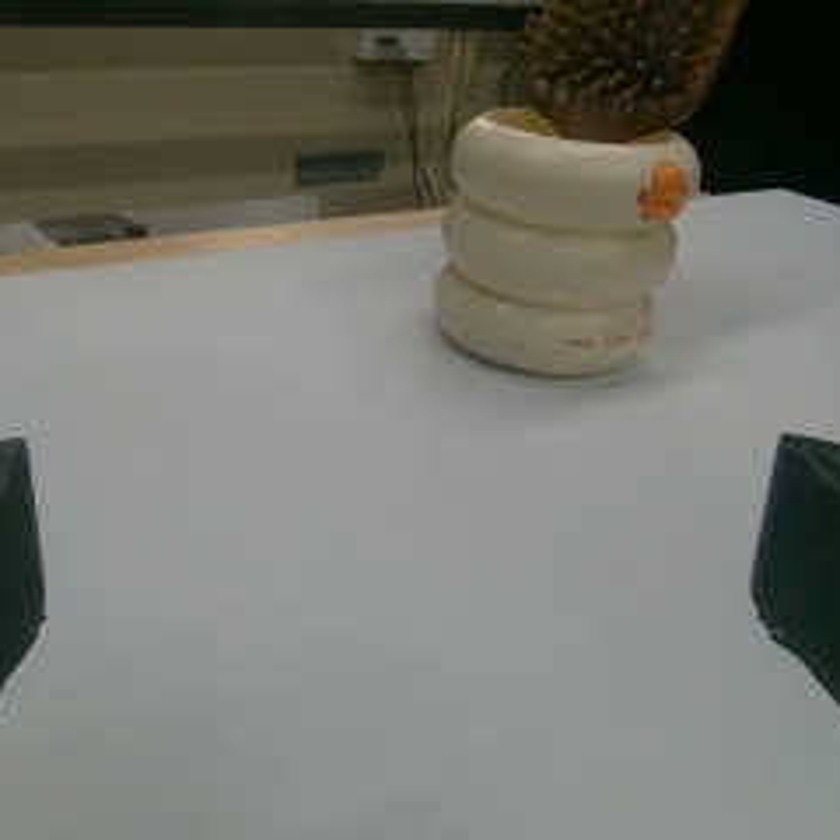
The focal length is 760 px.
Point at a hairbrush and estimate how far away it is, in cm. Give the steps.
Position in the image: (621, 57)
Edge pixels: (526, 71), (715, 71)
Apparent span = 715 − 526 = 189 px
Actual span ≈ 7.5 cm
Distance = focal length × actual span ÷ apparent span = 760 × 7.5 ÷ 189 = 30.2 cm
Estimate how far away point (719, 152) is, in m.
1.213
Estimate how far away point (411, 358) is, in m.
0.347
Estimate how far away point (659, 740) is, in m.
0.182
